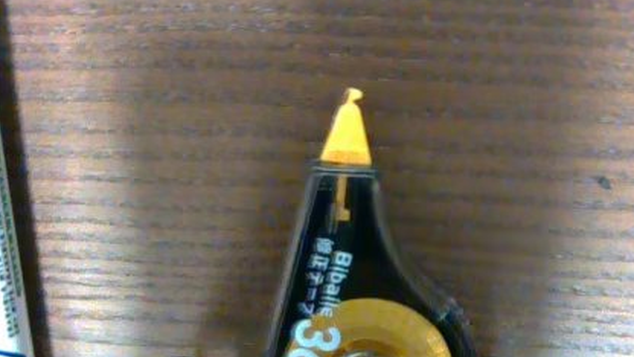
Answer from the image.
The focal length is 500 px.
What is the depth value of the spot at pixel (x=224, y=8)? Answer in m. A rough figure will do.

0.09 m

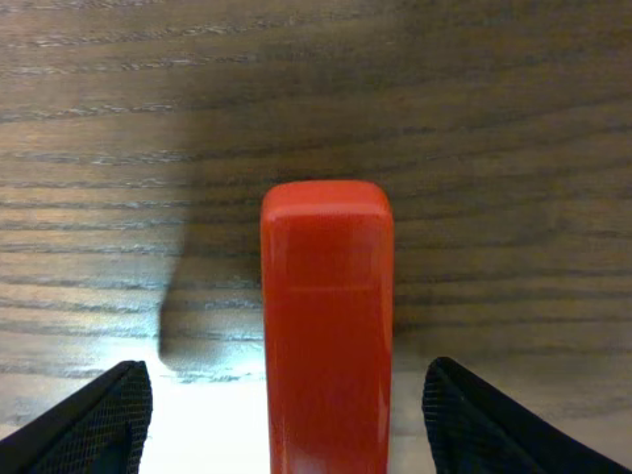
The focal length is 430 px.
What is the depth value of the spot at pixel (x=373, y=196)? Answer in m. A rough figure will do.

0.07 m

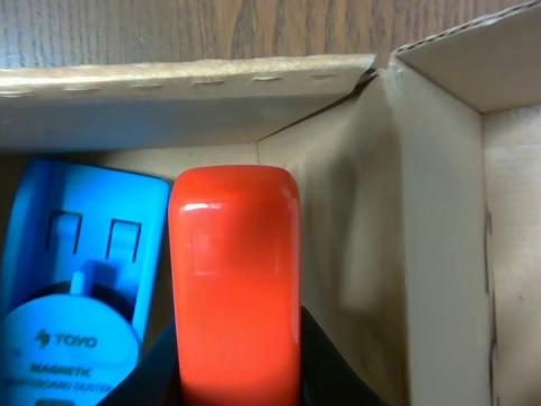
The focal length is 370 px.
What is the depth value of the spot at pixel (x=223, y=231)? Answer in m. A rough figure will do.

0.06 m

